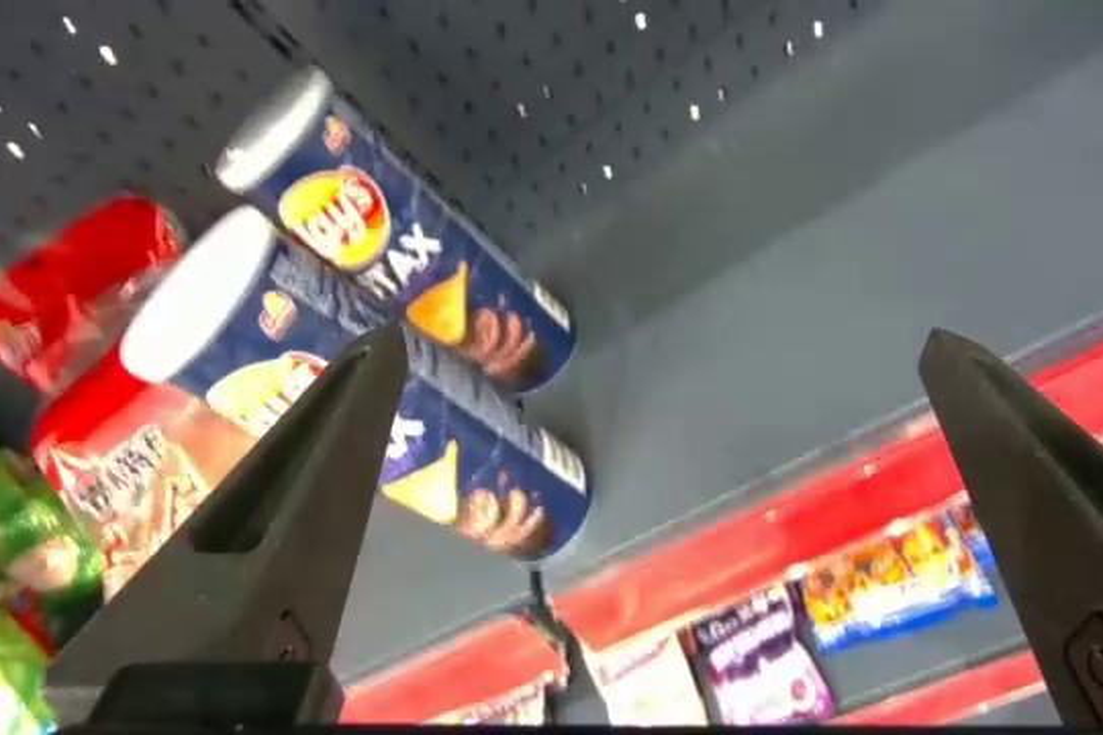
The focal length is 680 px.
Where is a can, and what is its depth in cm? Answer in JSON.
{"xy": [313, 166], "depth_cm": 31.5}
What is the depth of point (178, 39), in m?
0.417
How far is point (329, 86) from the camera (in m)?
0.319
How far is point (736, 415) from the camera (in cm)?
34.1
